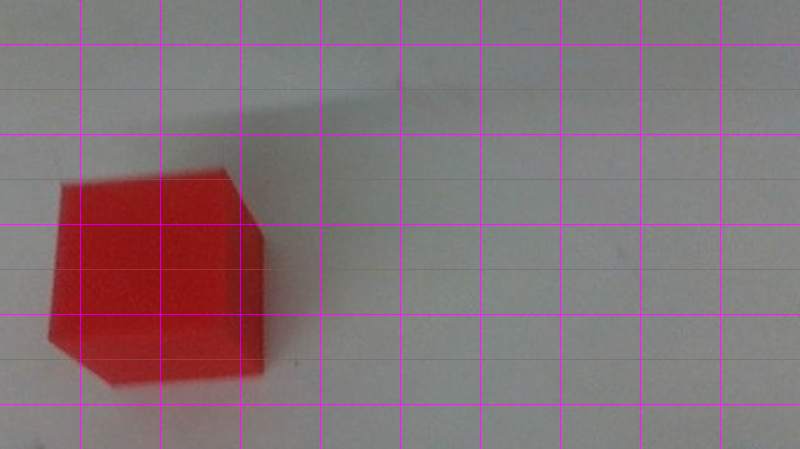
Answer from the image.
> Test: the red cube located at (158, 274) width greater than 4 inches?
No.
